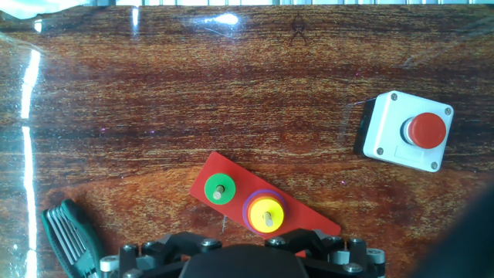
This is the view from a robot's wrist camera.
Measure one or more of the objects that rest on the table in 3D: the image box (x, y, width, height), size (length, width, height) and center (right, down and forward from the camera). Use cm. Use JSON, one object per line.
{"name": "emergency stop button box", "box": [354, 90, 100, 82], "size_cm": [7.3, 7.0, 9.5], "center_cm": [16.6, -0.8, 37.1]}

